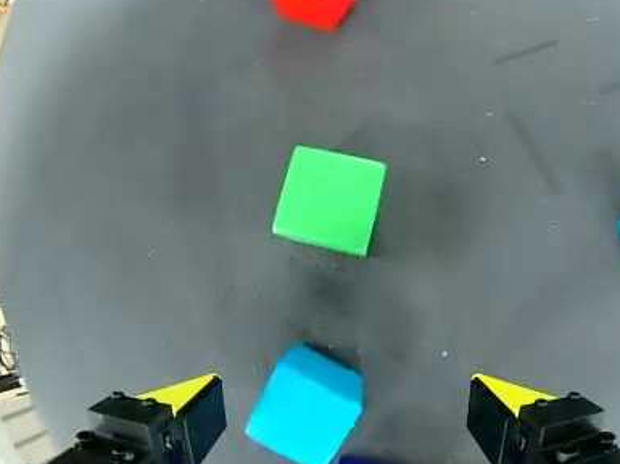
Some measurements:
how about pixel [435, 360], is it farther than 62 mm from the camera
yep
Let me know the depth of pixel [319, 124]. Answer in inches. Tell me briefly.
Pixel [319, 124] sits 5.4 in from the camera.
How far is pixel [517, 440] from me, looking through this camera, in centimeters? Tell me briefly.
From the lens, pixel [517, 440] is about 5.9 cm away.
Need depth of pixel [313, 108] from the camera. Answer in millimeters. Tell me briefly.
The range from the camera to pixel [313, 108] is 139 mm.
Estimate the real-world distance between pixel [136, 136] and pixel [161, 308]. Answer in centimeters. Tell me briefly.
The distance from pixel [136, 136] to pixel [161, 308] is 8.7 cm.
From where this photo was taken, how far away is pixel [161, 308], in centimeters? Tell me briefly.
Pixel [161, 308] sits 14.0 cm from the camera.
